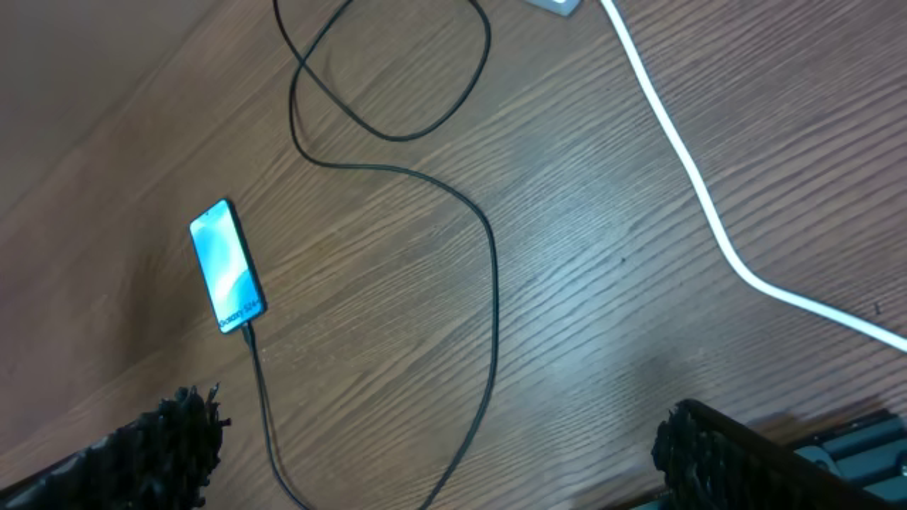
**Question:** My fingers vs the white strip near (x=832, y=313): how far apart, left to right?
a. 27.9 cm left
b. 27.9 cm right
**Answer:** b.

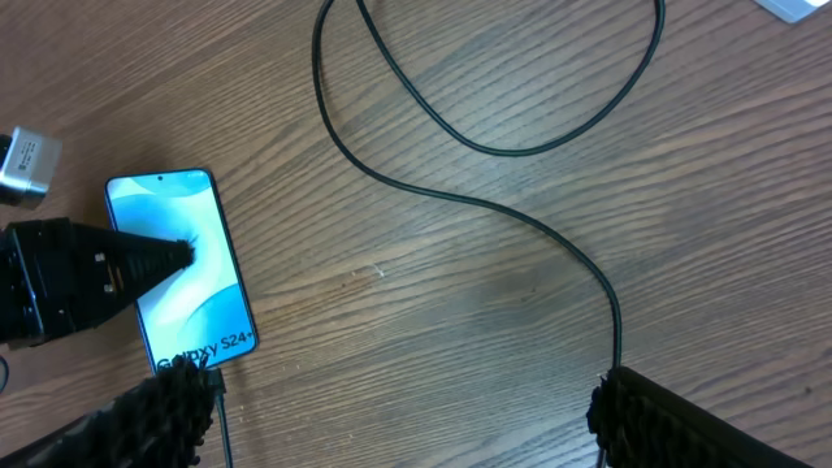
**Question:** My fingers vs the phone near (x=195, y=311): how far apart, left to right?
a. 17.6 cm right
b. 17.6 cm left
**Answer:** b.

